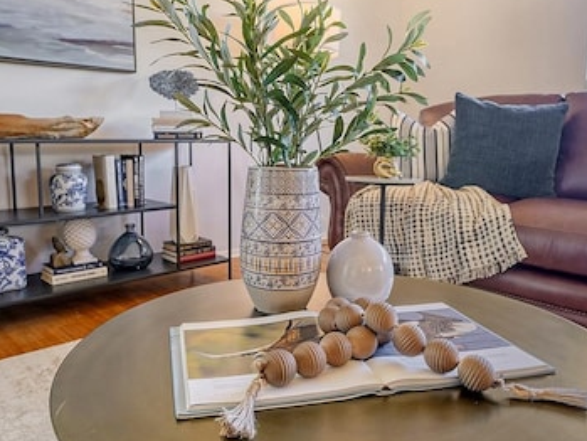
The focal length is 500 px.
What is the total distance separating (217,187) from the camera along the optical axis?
9.64 ft

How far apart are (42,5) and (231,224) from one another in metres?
1.37

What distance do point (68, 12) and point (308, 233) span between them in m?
1.95

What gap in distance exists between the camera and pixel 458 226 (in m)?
1.80

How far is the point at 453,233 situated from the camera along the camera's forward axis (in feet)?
5.91

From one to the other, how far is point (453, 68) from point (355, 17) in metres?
0.82

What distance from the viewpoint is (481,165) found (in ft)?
6.99

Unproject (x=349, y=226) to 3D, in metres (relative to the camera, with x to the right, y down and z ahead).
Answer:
(0.23, 0.02, 2.08)

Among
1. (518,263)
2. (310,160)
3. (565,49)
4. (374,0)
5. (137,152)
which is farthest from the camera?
(374,0)

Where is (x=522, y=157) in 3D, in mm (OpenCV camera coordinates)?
(971, -271, 2097)

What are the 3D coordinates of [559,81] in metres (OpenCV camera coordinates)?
(1.72, -0.90, 3.18)

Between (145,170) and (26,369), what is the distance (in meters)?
1.24

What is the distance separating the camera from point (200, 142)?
2556mm

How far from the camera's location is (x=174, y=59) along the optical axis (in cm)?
264

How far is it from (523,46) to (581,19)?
1.19 feet

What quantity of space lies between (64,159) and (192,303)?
1.61 metres

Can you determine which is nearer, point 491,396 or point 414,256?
point 491,396

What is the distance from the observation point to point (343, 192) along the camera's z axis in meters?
2.15

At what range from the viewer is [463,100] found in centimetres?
222

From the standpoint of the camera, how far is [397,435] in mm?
593

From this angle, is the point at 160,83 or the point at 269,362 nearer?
the point at 269,362

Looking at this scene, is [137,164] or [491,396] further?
[137,164]

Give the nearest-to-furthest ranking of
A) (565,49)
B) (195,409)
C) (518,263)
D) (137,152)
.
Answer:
1. (195,409)
2. (518,263)
3. (137,152)
4. (565,49)
